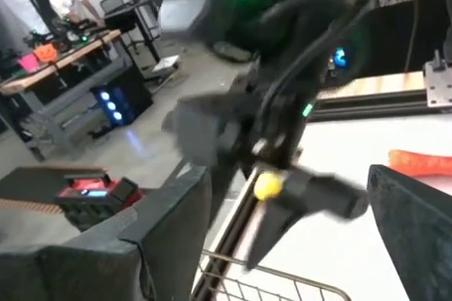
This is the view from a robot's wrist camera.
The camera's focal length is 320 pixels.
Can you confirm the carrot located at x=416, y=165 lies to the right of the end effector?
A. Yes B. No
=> A. Yes
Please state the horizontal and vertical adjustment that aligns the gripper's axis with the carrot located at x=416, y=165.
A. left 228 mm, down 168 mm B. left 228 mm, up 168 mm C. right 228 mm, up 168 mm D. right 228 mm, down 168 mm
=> D. right 228 mm, down 168 mm
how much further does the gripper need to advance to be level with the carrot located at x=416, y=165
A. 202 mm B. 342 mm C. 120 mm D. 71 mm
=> B. 342 mm
